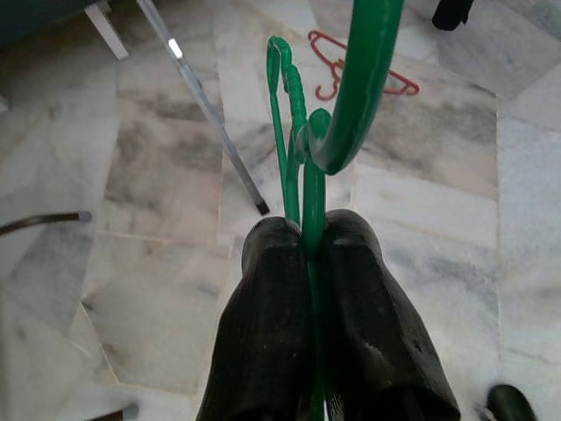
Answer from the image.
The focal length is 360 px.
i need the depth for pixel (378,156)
834 mm
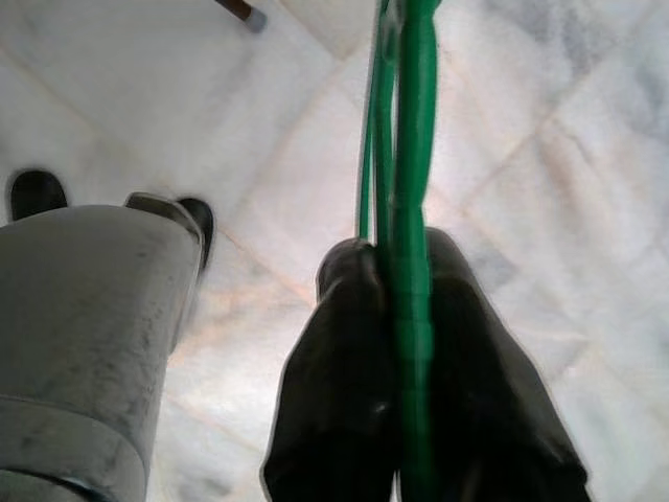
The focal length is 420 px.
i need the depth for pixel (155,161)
571 mm
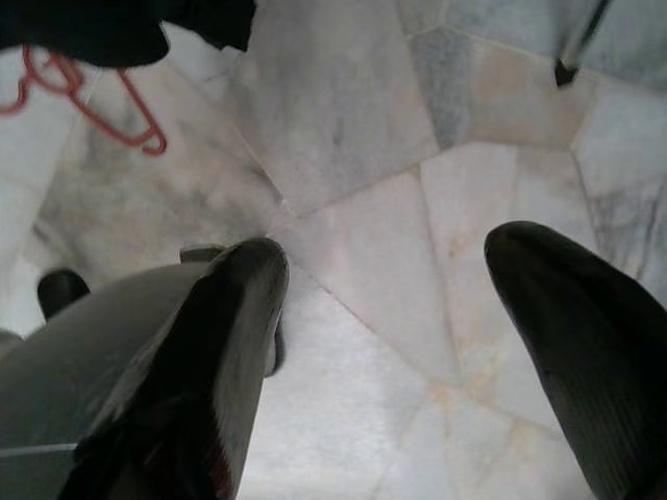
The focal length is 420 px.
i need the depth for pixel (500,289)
98 mm
